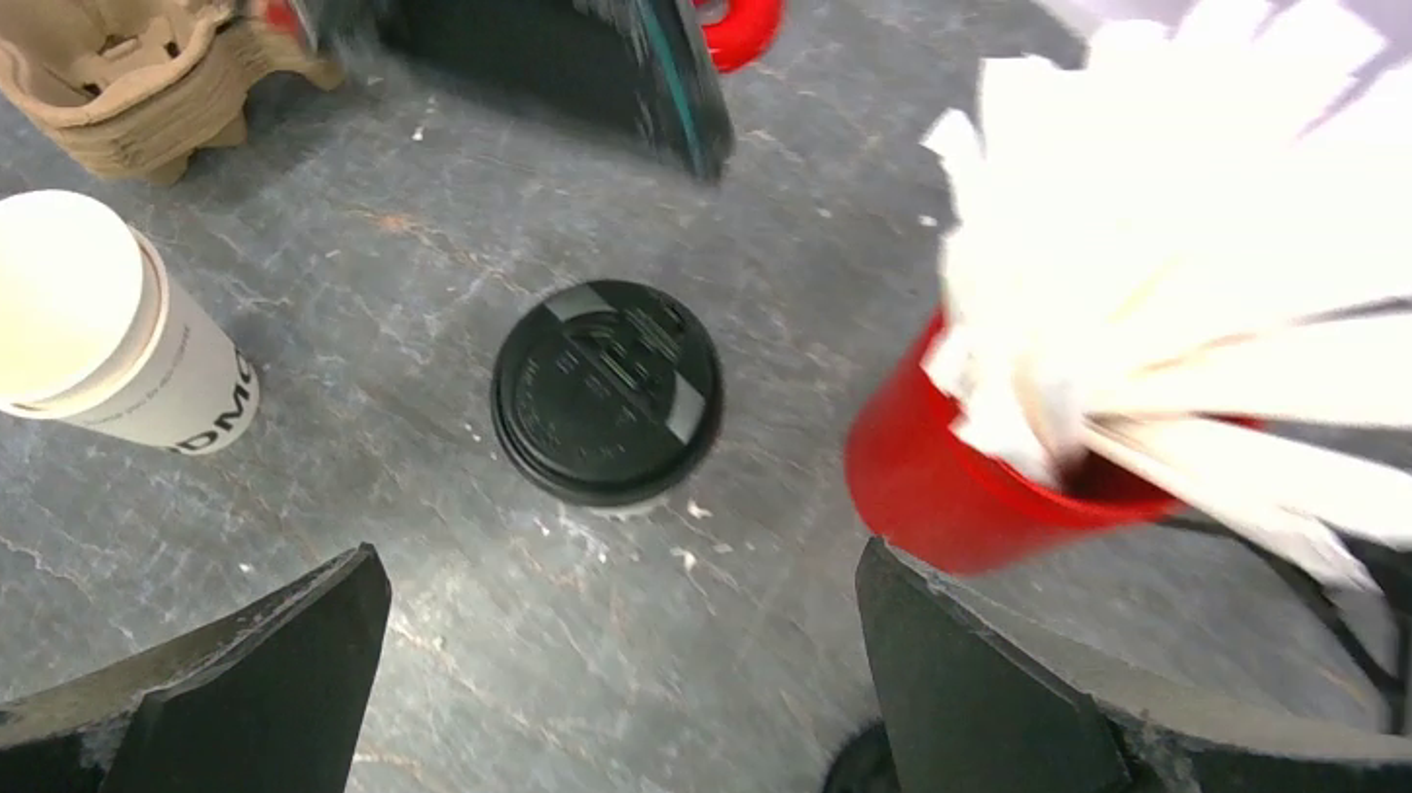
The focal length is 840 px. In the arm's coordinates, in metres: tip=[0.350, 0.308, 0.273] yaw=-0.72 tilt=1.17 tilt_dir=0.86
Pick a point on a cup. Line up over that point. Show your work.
Cup: pixel (67, 336)
Spot straight below the gripper: (638, 656)
Offset right in the picture ≈ -0.224 m
Offset up in the picture ≈ 0.116 m
Picture right, in the arm's axes = (cos(yaw), sin(yaw)) = (cos(-0.72), sin(-0.72)) = (0.752, -0.659)
Picture up, in the arm's axes = (-sin(yaw), cos(yaw)) = (0.659, 0.752)
Move = offset right * picture right + offset up * picture up = -0.224 * (0.752, -0.659) + 0.116 * (0.659, 0.752) = (-0.092, 0.235) m
New position = tip + move = (0.350, 0.308) + (-0.092, 0.235) = (0.258, 0.543) m
Length of the move = sqrt((-0.092)^2 + 0.235^2) = 0.252 m
Lined up before moving (within 0.02 m)? 0.252 >= 0.02, so no
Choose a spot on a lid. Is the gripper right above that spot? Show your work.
Lid: pixel (606, 388)
Spot straight below the gripper: (638, 656)
Offset right in the picture ≈ -0.010 m
Offset up in the picture ≈ 0.089 m
Picture right, in the arm's axes = (cos(yaw), sin(yaw)) = (cos(-0.72), sin(-0.72)) = (0.752, -0.659)
Picture up, in the arm's axes = (-sin(yaw), cos(yaw)) = (0.659, 0.752)
Move = offset right * picture right + offset up * picture up = -0.010 * (0.752, -0.659) + 0.089 * (0.659, 0.752) = (0.051, 0.074) m
New position = tip + move = (0.350, 0.308) + (0.051, 0.074) = (0.401, 0.382) m
Length of the move = sqrt(0.051^2 + 0.074^2) = 0.090 m
Lined up (within 0.02 m)? 0.090 >= 0.02, so no
